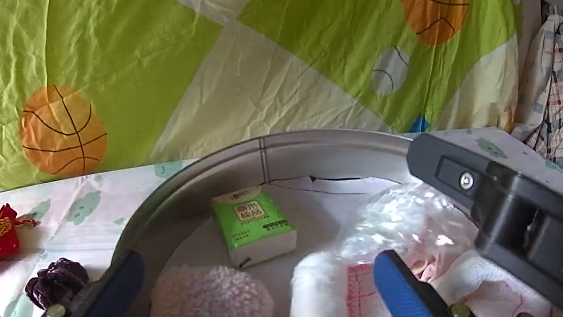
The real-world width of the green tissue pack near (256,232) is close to 4.8 cm.
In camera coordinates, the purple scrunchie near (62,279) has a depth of 17.3 cm.
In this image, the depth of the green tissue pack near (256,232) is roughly 19.6 cm.
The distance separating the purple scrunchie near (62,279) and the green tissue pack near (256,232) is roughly 16.6 cm.
